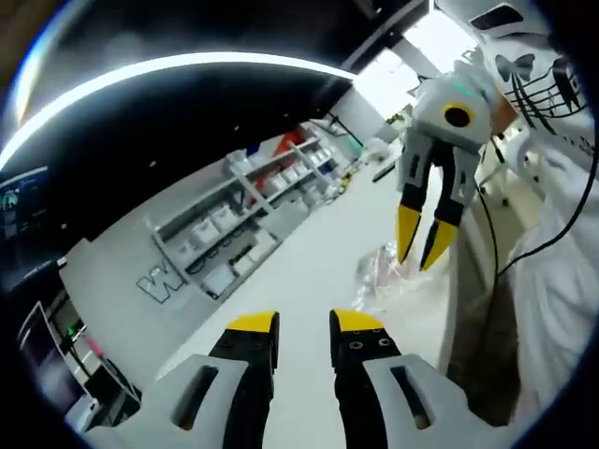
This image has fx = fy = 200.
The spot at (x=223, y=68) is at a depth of 1.86 m.
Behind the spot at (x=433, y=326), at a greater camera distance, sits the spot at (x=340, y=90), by 4.46 m.
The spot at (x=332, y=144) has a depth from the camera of 5.23 m.
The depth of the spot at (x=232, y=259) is 3.01 m.
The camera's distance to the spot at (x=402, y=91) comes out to 3.61 m.
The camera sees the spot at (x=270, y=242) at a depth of 3.08 m.
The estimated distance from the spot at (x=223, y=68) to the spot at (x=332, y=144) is 3.87 m.
